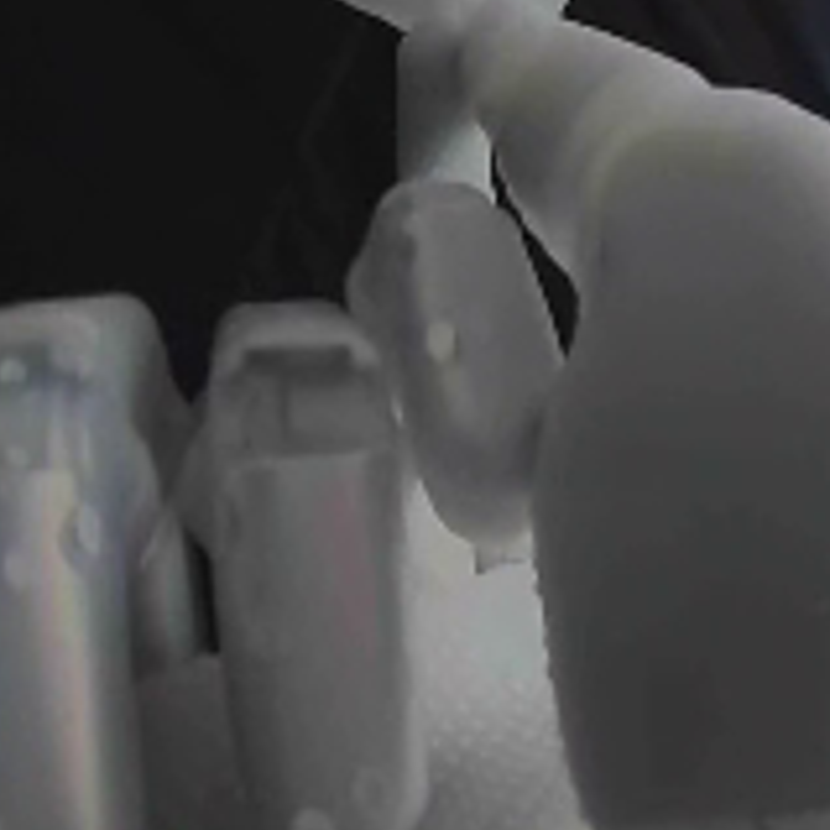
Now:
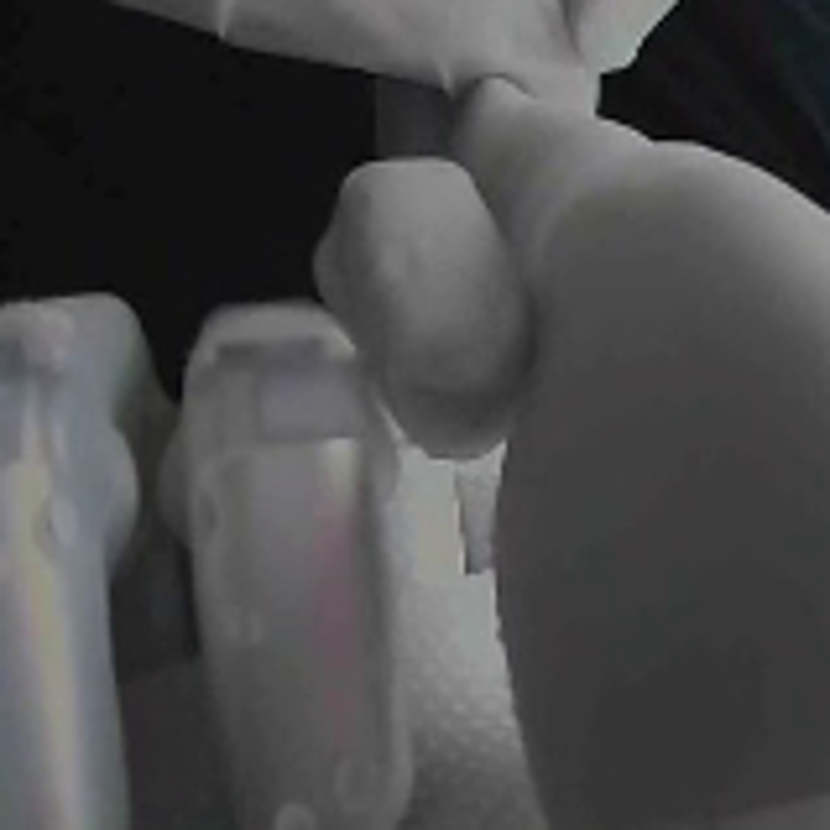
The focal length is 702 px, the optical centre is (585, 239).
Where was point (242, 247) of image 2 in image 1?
[254, 72]
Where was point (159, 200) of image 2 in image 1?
[179, 9]
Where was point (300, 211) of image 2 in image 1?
[315, 49]
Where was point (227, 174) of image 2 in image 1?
out of view
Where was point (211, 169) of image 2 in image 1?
out of view
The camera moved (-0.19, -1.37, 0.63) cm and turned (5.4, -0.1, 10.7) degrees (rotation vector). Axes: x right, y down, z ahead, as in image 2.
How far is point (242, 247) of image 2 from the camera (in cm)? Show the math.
Match in image 1: (254, 72)
Lens distortion: too large to triangulate
Depth by eye ≈ 54.7 cm
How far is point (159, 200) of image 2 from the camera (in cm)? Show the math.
Match in image 1: (179, 9)
Lens distortion: too large to triangulate
Depth by eye ≈ 50.9 cm
